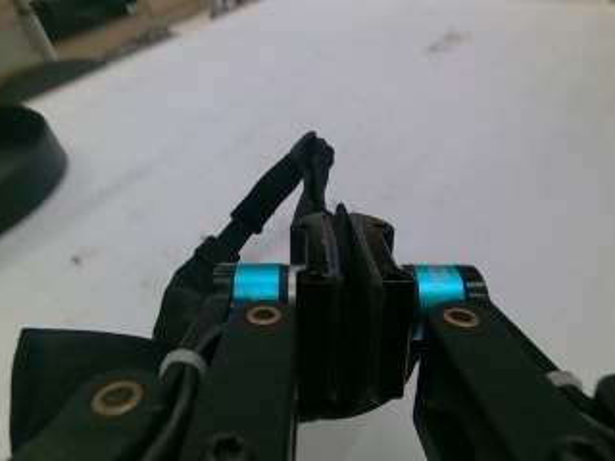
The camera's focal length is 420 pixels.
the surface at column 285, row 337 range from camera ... 6.5 centimetres
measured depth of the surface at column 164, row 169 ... 27.9 centimetres
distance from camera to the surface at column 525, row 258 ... 19.1 centimetres
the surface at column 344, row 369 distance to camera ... 8.5 centimetres
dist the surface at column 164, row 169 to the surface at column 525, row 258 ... 22.1 centimetres
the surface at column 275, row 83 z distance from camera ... 35.9 centimetres
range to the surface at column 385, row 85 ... 33.3 centimetres
